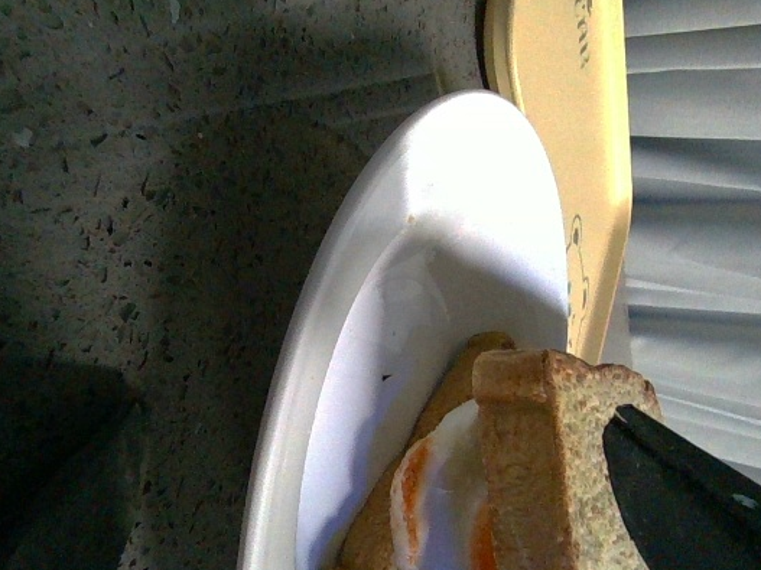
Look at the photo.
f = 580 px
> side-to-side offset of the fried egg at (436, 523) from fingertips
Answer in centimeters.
Right: 2.2 cm
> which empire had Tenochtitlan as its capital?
The Aztec Empire
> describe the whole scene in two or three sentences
A white dish holding a bread and egg sandwich sits on a dark speckled surface, with a black part of what looks like the gripper up against the bread. A pale yellow item with a printed line drawing and lettering is beside the dish. Pleated grey-white fabric, probably a curtain, runs down the right side.
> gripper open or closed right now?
Can't tell for sure, since only one dark finger is clearly in view at the right edge.
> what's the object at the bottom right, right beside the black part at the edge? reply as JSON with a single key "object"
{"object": "sandwich made with sliced bread and egg"}
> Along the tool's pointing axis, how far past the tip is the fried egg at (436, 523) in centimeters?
Approx. 2.4 cm
